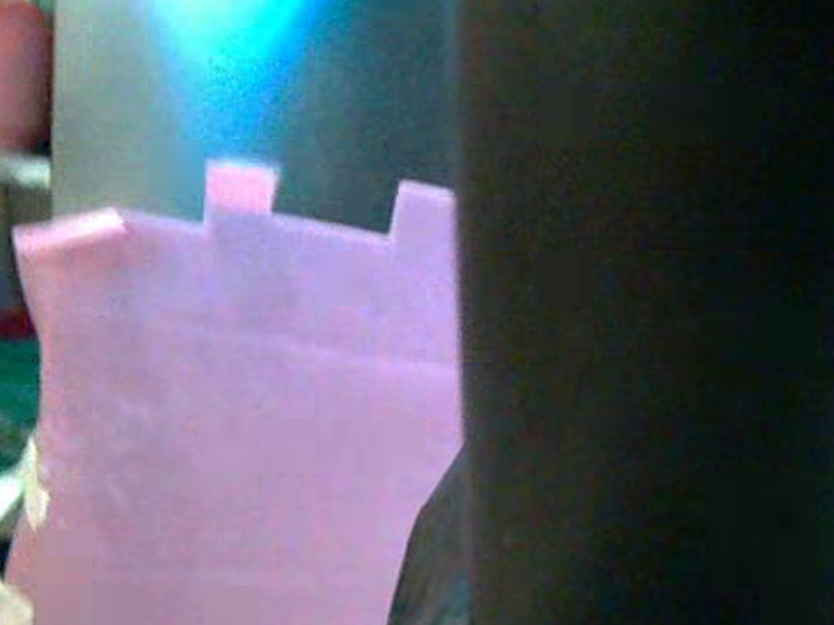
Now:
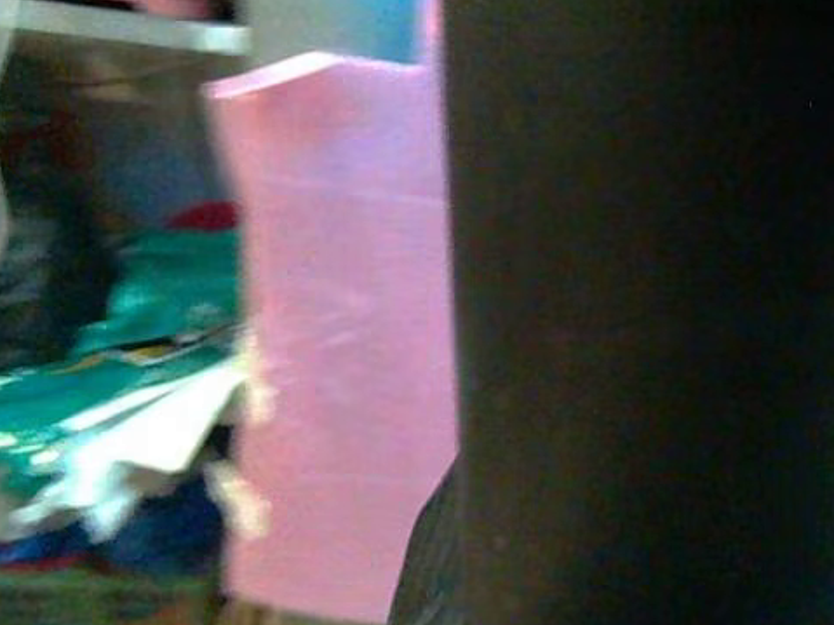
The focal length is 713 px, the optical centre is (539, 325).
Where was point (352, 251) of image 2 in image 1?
[136, 371]
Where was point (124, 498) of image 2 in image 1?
out of view
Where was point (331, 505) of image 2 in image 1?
[100, 606]
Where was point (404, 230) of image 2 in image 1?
[185, 355]
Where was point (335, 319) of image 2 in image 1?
[116, 430]
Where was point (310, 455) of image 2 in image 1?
[82, 557]
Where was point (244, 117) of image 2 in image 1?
[42, 258]
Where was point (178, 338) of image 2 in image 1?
out of view
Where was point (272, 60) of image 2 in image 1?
[73, 214]
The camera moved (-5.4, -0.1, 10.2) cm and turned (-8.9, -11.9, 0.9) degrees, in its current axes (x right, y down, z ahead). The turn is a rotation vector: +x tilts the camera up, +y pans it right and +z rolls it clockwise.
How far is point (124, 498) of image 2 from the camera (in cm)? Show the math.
Match in image 1: out of view, so can't triangulate
Depth ≈ 62.6 cm
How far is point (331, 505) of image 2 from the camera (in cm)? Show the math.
Match in image 1: (100, 606)
Lens distortion: small
With the camera's turn undone = (100, 606) rotated by (8.9, 11.9, -0.9) degrees = (301, 470)
Shift in y = 470 - 505 = -35 px
Pixels from centre = 470 - 325 = 145 px
Depth = (focal length · move down - pixels from centre · move ahead) / shift = (713 · (-0.1) - 145 · 10.2) / (-35) = (-71.3 - 1479) / (-35) = -1550.3 / (-35) = 44.3 cm
